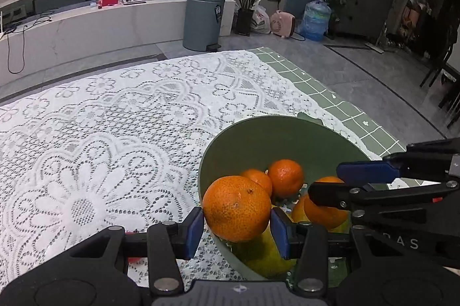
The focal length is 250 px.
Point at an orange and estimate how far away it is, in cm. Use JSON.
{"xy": [235, 204], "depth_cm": 14.1}
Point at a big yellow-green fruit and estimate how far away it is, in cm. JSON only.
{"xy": [259, 254], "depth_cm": 19.3}
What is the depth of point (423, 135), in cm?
138.2
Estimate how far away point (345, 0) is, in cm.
208.8
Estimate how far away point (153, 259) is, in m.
0.074
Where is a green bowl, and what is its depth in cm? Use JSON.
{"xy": [255, 142], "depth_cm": 27.4}
